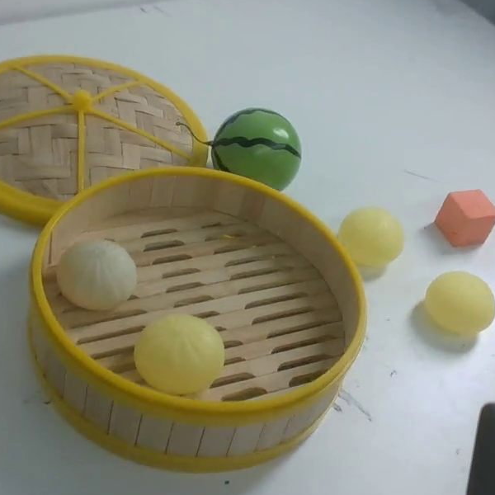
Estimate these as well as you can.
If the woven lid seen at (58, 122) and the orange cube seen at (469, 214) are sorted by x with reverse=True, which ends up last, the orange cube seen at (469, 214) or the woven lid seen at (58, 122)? the woven lid
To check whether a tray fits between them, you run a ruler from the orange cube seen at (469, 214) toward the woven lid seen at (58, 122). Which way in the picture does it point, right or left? left
